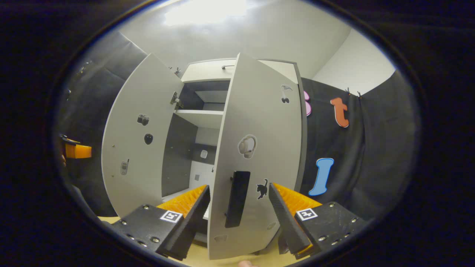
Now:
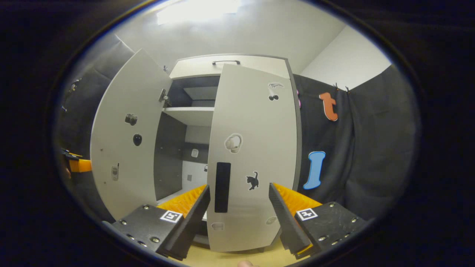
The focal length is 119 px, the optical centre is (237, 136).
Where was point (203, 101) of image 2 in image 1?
[214, 104]
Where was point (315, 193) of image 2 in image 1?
[320, 199]
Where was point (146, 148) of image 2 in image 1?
[157, 147]
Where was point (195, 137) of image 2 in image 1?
[205, 139]
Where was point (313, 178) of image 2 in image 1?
[319, 185]
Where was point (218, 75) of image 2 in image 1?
[228, 80]
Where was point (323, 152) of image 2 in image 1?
[331, 159]
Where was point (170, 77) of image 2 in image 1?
[181, 80]
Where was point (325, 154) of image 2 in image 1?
[333, 161]
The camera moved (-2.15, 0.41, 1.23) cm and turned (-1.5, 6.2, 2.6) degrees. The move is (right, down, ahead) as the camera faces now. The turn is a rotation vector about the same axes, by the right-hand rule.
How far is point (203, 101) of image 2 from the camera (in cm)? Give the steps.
Match in image 1: (214, 104)
Lens distortion: too large to triangulate
Depth by eye: about 66.1 cm
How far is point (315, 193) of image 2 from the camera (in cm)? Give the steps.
Match in image 1: (320, 199)
Lens distortion: too large to triangulate
Depth by eye: about 63.4 cm
